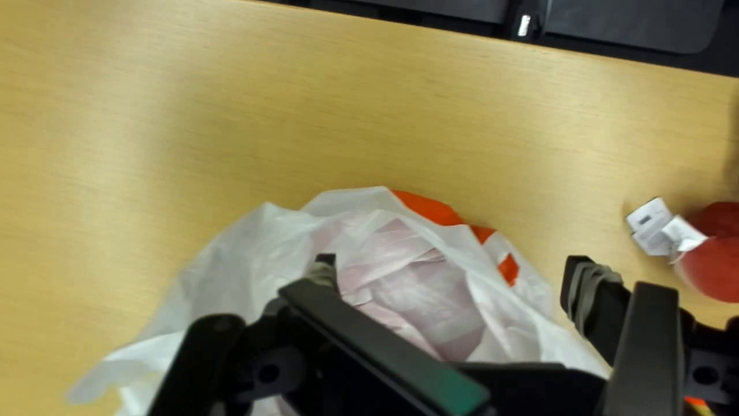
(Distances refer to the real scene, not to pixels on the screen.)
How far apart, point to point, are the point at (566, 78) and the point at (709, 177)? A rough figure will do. Roughly 15 cm.
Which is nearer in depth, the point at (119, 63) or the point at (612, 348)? Closer: the point at (612, 348)
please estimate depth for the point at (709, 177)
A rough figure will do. 36 cm.
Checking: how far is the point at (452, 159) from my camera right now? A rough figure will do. Roughly 37 cm from the viewpoint.
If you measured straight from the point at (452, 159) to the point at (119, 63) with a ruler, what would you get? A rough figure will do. Looks like 31 cm.
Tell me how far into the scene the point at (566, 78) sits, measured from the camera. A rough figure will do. Estimated at 36 cm.
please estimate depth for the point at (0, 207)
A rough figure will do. 41 cm.
